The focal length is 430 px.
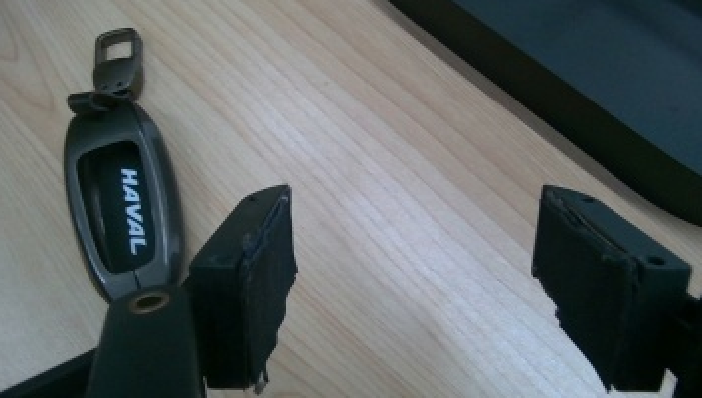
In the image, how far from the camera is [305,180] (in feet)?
0.638

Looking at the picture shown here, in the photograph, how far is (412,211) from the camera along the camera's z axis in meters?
0.187

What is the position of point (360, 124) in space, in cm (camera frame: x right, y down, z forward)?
(0.5, -3.5, 20.4)

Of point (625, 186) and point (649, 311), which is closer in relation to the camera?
point (649, 311)

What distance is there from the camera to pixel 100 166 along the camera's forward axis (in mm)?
184

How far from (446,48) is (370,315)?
5.47 inches

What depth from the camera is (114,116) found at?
0.188 meters

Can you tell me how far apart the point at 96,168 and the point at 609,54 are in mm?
248

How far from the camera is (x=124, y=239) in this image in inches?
6.90

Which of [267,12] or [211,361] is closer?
[211,361]

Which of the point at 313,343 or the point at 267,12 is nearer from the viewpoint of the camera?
the point at 313,343

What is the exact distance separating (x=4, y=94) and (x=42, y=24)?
0.044 meters

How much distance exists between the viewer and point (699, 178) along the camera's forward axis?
0.158 m

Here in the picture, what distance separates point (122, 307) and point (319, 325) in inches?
4.39

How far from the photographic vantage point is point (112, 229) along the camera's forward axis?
17.6 cm

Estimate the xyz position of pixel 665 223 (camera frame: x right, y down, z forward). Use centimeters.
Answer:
(13.8, 1.1, 18.1)

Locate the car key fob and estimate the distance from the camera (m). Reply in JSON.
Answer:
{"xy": [122, 213], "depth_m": 0.179}

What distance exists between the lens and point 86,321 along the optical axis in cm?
17.5
